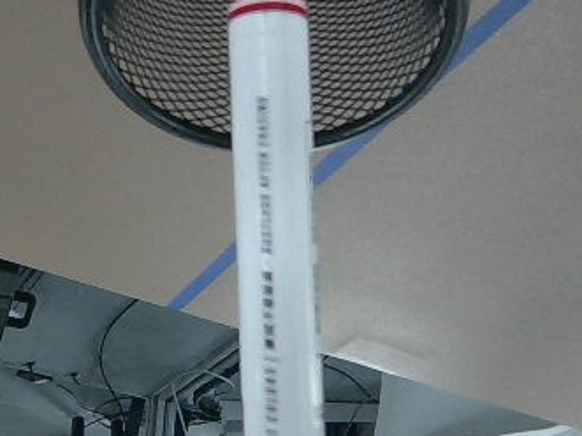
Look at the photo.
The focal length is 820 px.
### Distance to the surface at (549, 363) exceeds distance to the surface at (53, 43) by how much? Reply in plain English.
The surface at (549, 363) is 273 mm farther back.

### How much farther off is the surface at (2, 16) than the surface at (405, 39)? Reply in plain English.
112 mm behind.

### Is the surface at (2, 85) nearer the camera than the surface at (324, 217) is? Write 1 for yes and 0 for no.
1

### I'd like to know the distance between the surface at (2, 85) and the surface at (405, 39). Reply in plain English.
Roughly 217 mm.

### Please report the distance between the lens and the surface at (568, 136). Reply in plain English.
Looks like 397 mm.

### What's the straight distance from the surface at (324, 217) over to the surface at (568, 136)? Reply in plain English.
Roughly 131 mm.

